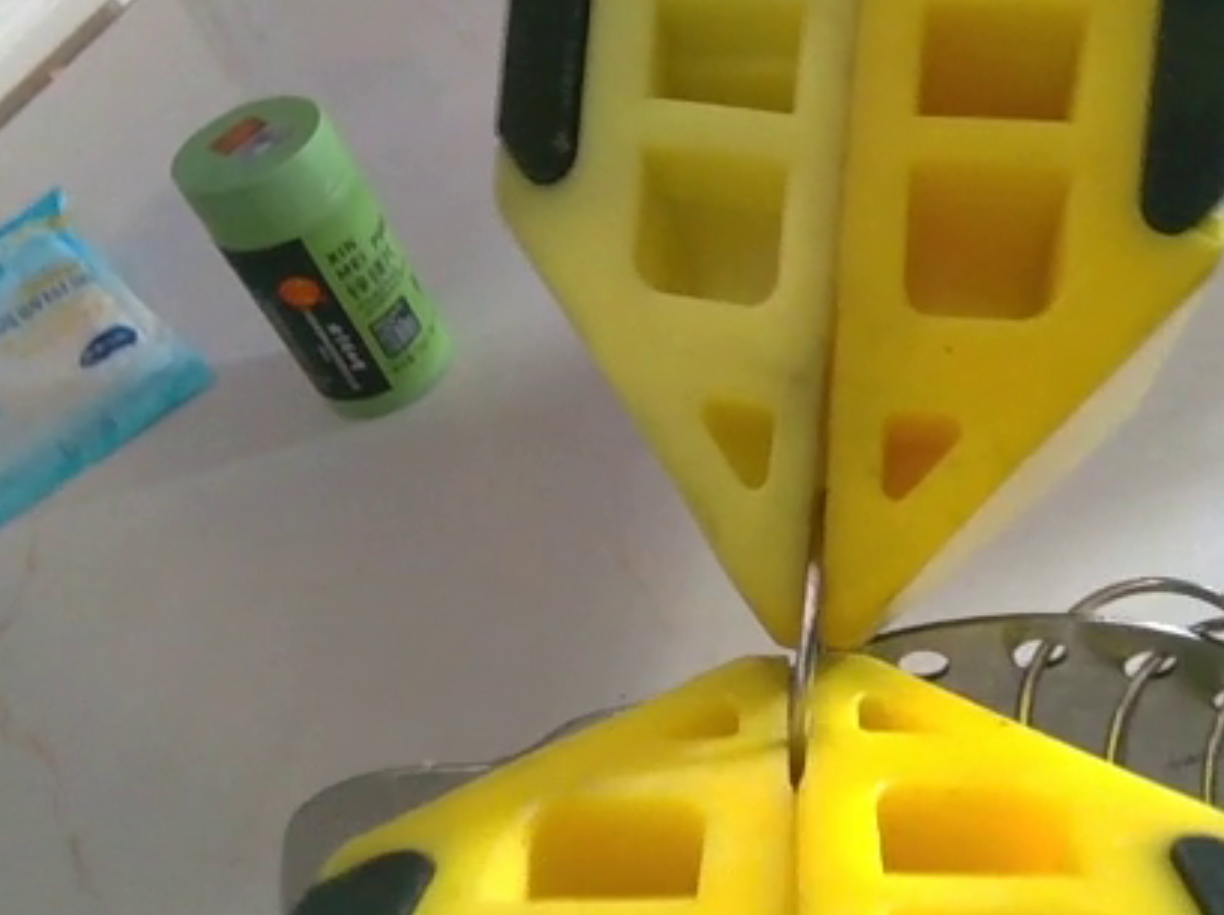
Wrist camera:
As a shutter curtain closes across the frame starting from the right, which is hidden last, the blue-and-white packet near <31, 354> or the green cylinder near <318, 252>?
The blue-and-white packet
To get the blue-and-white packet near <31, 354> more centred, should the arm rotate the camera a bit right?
No
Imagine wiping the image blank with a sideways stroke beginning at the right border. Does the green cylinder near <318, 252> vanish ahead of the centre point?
No
